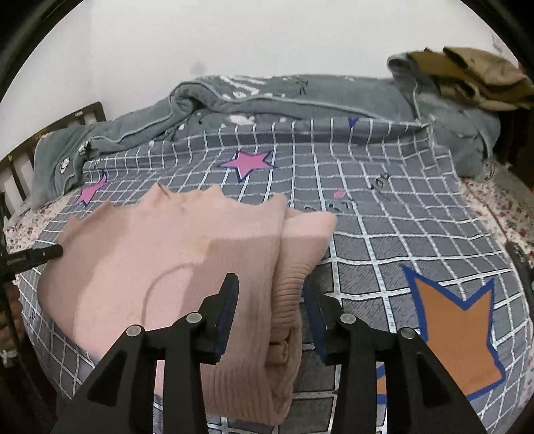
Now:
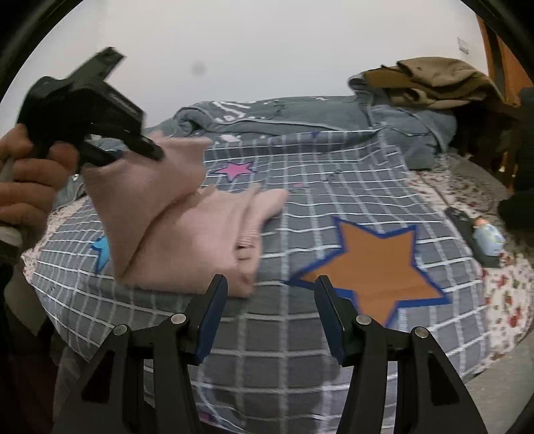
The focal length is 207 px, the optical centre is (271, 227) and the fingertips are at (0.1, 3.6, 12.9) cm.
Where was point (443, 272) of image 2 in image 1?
[509, 346]
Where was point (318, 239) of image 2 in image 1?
[391, 317]
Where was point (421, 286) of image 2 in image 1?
[488, 371]
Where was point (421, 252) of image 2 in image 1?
[496, 323]
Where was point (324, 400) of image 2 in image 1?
out of view
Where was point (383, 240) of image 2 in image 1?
[466, 313]
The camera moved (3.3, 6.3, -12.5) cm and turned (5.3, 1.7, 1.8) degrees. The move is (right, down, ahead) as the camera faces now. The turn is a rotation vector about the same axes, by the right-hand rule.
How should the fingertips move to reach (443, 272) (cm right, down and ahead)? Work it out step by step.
Same point in image 1: (509, 346)
Lens distortion: too large to triangulate
Depth ~ 18.1 cm
Right of the camera ~ 20.9 cm
Down from the camera ~ 5.5 cm
From the fingertips = (right, down, depth) - fingertips = (20.9, 5.5, 18.1) - (0.1, 3.6, 12.9) = (20.8, 1.9, 5.2) cm
Between the fingers? no
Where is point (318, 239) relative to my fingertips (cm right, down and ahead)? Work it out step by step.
Same point in image 1: (391, 317)
Lens distortion: too large to triangulate
Depth ~ 24.8 cm
Right of the camera ~ 5.8 cm
Down from the camera ~ 1.4 cm
From the fingertips = (right, down, depth) - fingertips = (5.8, 1.4, 24.8) - (0.1, 3.6, 12.9) = (5.7, -2.2, 11.9) cm
Between the fingers? no
